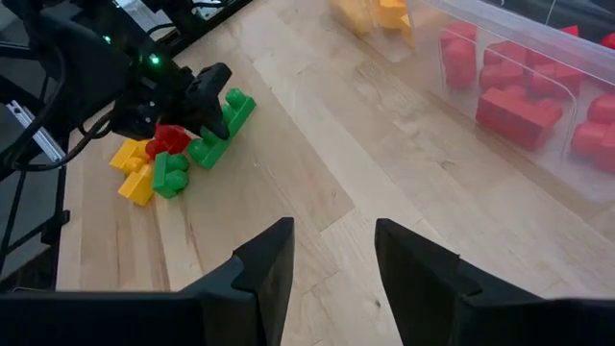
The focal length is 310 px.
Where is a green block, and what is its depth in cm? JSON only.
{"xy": [169, 182], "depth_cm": 42.6}
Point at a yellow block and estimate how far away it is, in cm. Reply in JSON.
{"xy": [135, 190], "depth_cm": 45.1}
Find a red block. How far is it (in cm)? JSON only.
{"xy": [601, 111], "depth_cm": 19.0}
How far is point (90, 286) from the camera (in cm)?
42.2
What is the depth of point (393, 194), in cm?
32.3
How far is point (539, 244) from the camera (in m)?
0.252
